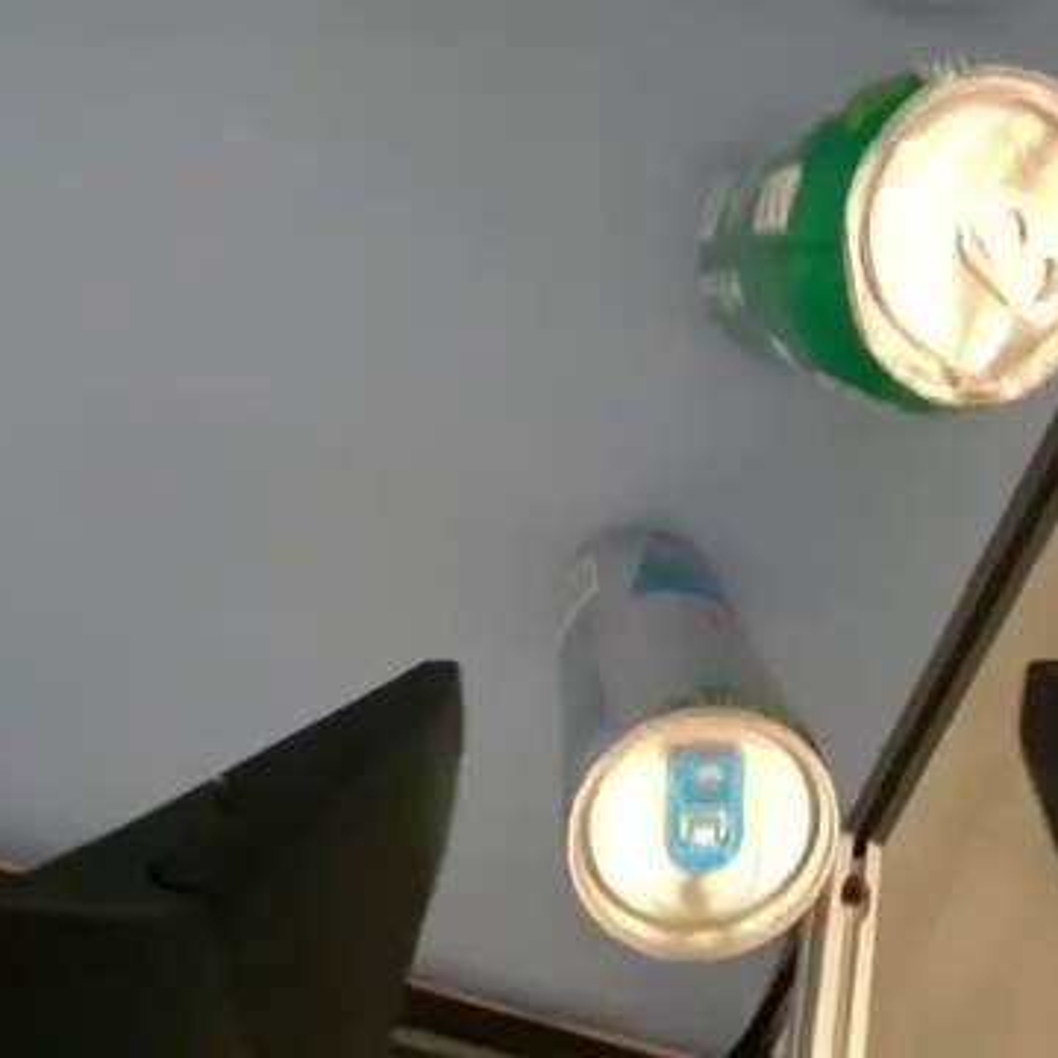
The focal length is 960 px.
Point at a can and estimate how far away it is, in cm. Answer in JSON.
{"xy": [912, 248], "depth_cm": 16.4}
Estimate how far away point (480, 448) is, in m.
0.287
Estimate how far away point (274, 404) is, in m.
0.272
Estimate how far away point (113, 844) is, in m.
0.064
